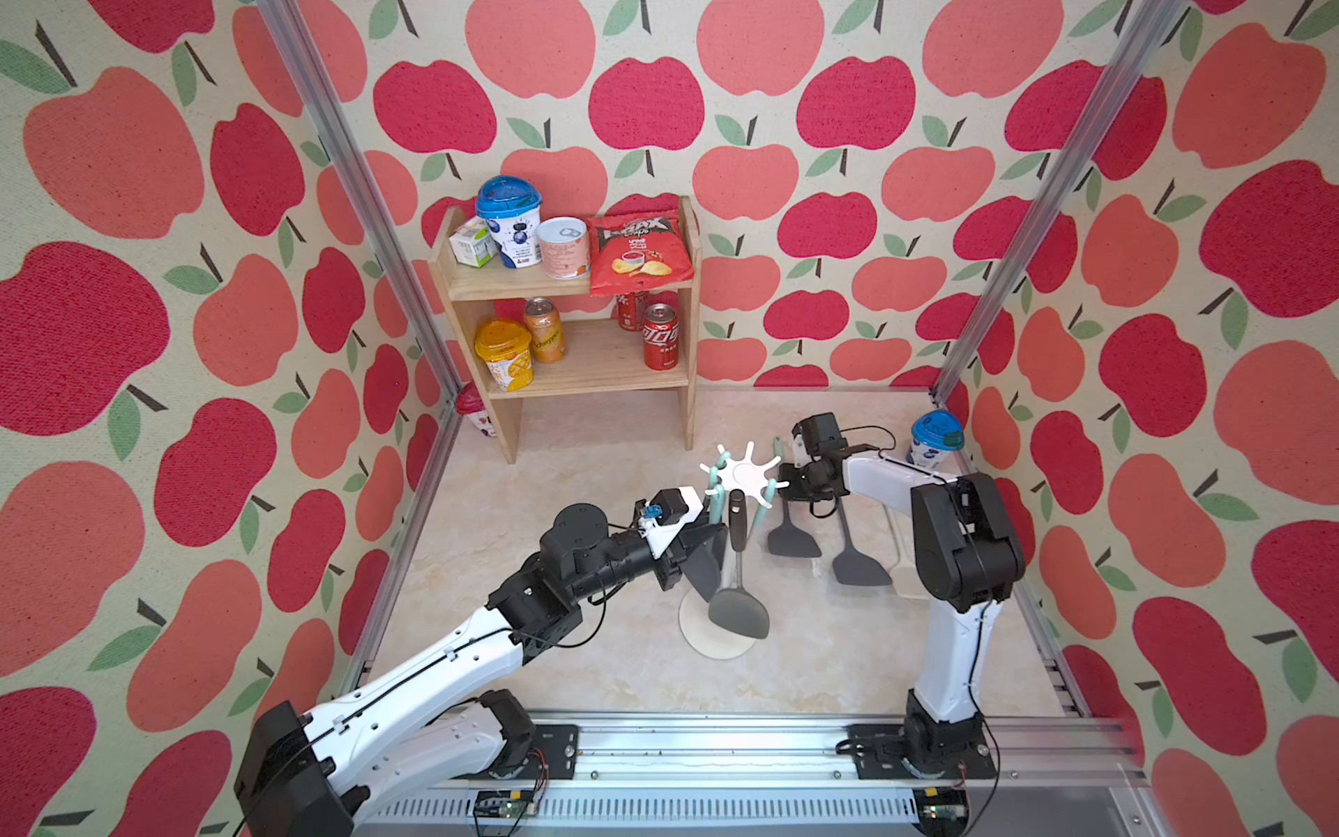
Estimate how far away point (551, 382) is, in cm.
96.0
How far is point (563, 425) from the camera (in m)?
1.173
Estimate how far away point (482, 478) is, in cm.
108.6
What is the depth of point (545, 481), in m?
1.080
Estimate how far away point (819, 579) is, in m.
0.930
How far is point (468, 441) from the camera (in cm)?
114.2
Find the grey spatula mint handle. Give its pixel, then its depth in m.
(851, 568), 0.925 m
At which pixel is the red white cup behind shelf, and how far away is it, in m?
(469, 403), 1.070 m
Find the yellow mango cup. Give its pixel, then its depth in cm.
(510, 364), 88.4 cm
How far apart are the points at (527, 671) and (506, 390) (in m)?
0.482
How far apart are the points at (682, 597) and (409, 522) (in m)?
0.597
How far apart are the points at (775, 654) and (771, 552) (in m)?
0.170
